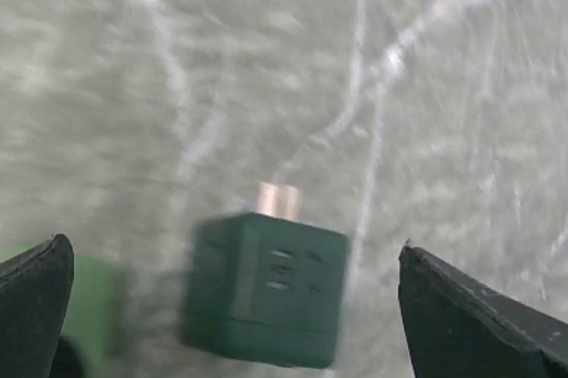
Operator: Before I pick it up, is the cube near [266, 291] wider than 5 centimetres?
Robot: yes
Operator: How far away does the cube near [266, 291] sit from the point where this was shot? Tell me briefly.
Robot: 22.3 centimetres or so.
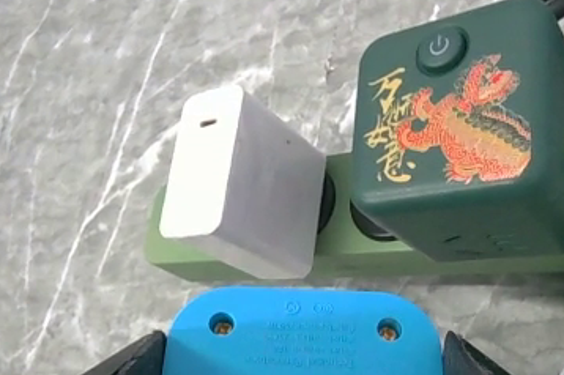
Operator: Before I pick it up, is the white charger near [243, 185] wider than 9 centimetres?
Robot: no
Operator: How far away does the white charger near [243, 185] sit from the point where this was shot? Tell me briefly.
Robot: 21.0 centimetres or so.
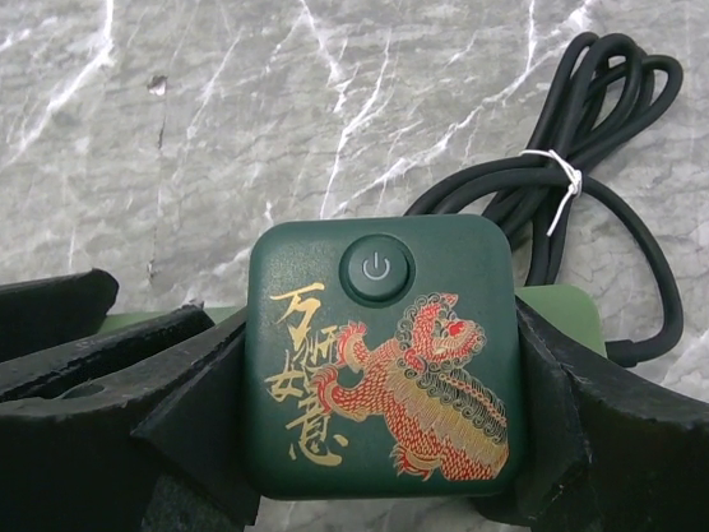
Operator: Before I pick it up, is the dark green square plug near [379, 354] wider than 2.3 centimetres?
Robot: yes
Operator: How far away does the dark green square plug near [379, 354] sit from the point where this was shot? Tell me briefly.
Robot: 9.2 centimetres or so.
